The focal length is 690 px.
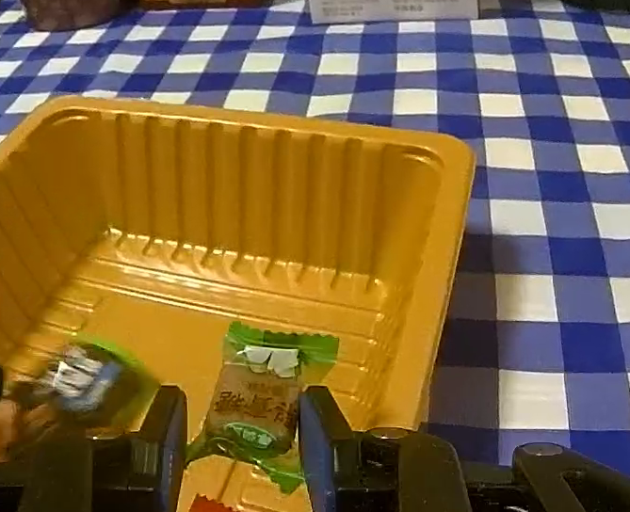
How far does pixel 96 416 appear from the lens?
0.763ft

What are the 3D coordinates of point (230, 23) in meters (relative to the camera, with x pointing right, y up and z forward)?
(-0.067, 0.190, 0.552)

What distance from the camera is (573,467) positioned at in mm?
86

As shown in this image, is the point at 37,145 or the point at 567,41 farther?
the point at 567,41

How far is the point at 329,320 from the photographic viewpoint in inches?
12.15

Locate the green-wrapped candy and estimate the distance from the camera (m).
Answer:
[256,412], 0.143 m

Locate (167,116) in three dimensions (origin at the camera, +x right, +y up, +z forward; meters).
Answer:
(-0.069, 0.066, 0.322)

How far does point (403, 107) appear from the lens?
43.3cm

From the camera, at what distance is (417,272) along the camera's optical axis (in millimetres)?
239

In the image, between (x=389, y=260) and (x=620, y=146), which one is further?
(x=620, y=146)

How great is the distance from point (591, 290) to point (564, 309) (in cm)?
1.9

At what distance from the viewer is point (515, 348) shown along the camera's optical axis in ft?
0.934

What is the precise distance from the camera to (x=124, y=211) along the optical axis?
1.153 feet

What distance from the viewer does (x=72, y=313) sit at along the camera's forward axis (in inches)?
12.46

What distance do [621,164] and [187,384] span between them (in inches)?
10.44

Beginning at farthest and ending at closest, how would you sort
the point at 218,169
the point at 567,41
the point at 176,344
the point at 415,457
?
the point at 567,41, the point at 218,169, the point at 176,344, the point at 415,457

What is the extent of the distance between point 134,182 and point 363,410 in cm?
16.3

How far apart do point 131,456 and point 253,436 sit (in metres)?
0.045
